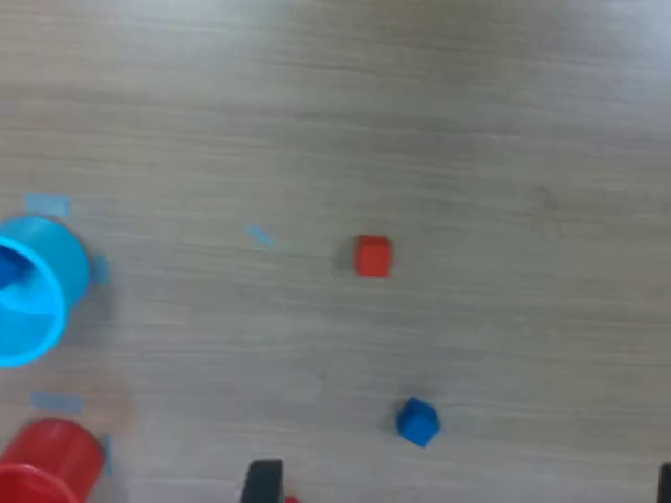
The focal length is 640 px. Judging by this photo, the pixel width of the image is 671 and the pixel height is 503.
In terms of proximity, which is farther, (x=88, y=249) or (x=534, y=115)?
(x=88, y=249)

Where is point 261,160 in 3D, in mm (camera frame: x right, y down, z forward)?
(-54, -69, 477)

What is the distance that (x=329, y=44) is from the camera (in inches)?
17.66

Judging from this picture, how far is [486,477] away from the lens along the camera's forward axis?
0.582 meters

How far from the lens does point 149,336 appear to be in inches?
20.77

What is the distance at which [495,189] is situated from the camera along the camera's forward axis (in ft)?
1.596

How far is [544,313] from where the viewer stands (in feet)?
1.720

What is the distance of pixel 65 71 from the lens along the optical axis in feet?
1.487

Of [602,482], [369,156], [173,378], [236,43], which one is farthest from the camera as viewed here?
[602,482]

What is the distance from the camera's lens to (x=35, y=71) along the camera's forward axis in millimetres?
453

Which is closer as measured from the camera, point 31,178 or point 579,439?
point 31,178

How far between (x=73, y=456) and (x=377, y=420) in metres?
0.252

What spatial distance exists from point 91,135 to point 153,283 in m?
0.122

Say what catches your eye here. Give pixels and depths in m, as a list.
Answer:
- blue cube (417, 423): 0.531 m
- light blue bin (37, 288): 0.504 m
- red cube (373, 257): 0.477 m

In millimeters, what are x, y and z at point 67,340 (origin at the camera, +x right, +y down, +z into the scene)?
(-218, 71, 527)

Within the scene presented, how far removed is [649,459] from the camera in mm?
577

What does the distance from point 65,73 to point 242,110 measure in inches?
4.90

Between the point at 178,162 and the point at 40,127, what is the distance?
0.100 m
